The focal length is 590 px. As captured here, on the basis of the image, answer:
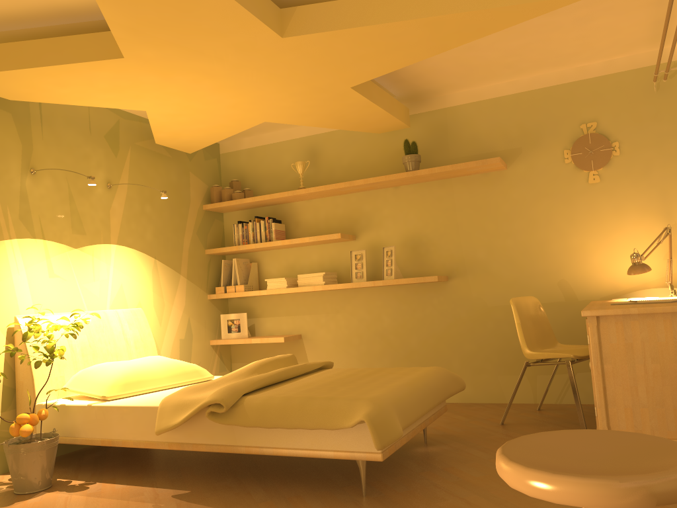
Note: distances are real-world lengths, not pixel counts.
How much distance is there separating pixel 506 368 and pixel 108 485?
9.19 ft

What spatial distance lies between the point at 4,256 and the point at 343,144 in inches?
106

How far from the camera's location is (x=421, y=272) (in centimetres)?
466

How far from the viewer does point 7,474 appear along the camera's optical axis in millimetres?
3317

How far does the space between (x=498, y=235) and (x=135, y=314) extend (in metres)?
2.75

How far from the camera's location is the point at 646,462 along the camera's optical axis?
40.2 inches

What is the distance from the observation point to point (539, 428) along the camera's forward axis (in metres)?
3.52

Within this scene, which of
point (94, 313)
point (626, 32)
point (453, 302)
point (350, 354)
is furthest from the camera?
point (350, 354)

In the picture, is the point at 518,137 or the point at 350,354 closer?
the point at 518,137

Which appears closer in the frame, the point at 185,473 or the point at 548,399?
the point at 185,473

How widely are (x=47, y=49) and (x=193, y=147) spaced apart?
5.68 feet

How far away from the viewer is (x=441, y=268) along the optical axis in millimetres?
4597

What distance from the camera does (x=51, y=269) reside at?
12.3 feet

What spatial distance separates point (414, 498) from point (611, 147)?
2.88m

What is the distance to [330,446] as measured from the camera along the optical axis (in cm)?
254

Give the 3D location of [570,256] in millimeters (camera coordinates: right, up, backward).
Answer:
(1660, -21, -4200)

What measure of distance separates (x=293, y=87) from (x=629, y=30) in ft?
7.01

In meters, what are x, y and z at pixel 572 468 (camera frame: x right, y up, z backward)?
(0.41, -0.38, -1.03)

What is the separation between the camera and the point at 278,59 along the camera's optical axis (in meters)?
3.13

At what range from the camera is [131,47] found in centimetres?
288

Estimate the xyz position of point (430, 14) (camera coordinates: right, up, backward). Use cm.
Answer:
(43, 113, -278)

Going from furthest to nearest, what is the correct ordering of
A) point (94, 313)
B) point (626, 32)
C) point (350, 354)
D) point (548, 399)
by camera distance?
point (350, 354) → point (548, 399) → point (626, 32) → point (94, 313)

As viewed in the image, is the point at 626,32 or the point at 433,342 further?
the point at 433,342
